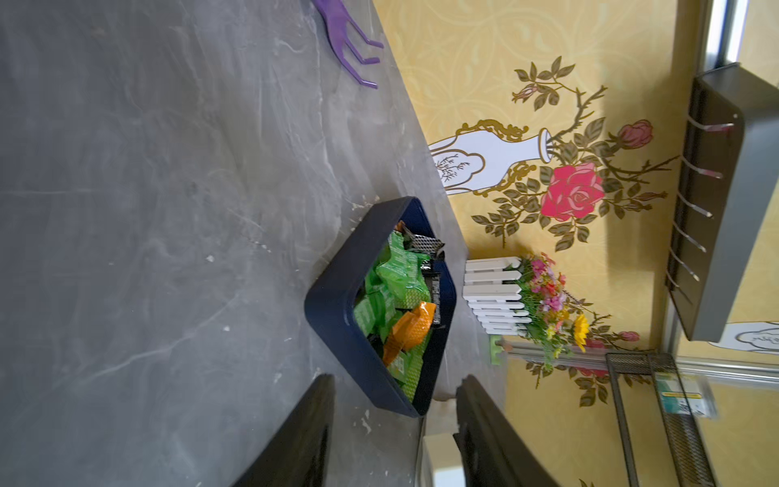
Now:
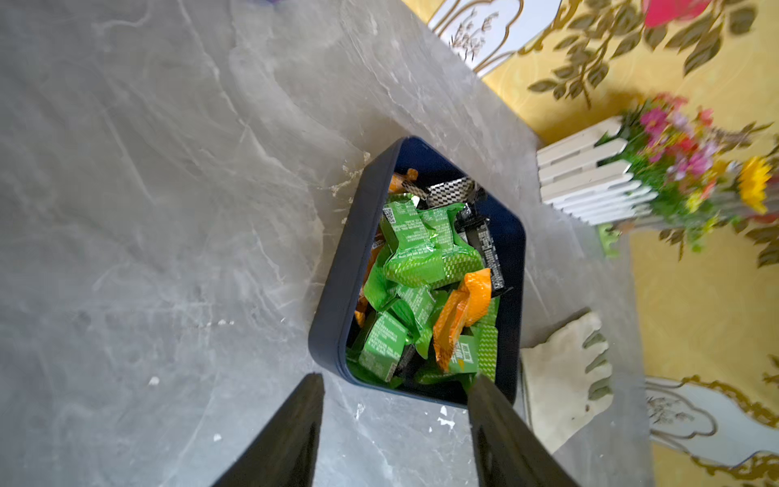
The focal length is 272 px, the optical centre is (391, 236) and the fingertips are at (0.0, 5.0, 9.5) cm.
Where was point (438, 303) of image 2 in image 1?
[397, 315]
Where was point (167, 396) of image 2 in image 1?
[212, 275]
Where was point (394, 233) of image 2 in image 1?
[390, 250]
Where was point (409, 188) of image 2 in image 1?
[401, 229]
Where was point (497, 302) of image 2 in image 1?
[428, 338]
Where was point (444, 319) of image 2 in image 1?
[400, 325]
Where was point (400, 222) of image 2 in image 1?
[393, 245]
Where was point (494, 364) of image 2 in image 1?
[414, 388]
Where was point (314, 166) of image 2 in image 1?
[349, 185]
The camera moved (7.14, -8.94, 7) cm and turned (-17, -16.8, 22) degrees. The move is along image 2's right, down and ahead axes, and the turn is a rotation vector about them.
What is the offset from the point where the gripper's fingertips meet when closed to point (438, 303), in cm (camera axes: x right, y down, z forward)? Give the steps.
In image 1: (397, 315)
Lens distortion: small
Corrected for the turn = (397, 315) rotated by (17, 16.8, -22) degrees = (492, 212)
Shift in y = 212 - 303 = -91 px
Pixels from centre = 212 - 236 = -24 px
Depth = (focal length * move down - pixels from centre * move ahead) / shift = (272 * (-8.94) - (-24) * 7) / (-91) = (-2431.68 - (-168)) / (-91) = -2263.68 / (-91) = 24.9 cm
Right of the camera ~ 4.3 cm
Down from the camera ~ 5.8 cm
Offset = (right, down, depth) - fingertips = (4.3, 5.8, 24.9) - (0.0, 5.0, 9.5) = (4.3, 0.8, 15.4) cm
Between the fingers? no
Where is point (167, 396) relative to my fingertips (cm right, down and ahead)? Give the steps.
In image 1: (212, 275)
Lens distortion: small
Corrected for the turn = (212, 275) rotated by (17, 16.8, -22) degrees = (320, 237)
Shift in y = 237 - 396 = -159 px
Pixels from centre = 237 - 236 = 1 px
Depth = (focal length * move down - pixels from centre * move ahead) / shift = (272 * (-8.94) - 1 * 7) / (-159) = (-2431.68 - 7) / (-159) = -2438.68 / (-159) = 15.3 cm
Right of the camera ~ -12.6 cm
Down from the camera ~ 8.5 cm
Offset = (right, down, depth) - fingertips = (-12.6, 8.5, 15.3) - (0.0, 5.0, 9.5) = (-12.6, 3.5, 5.8) cm
Between the fingers? no
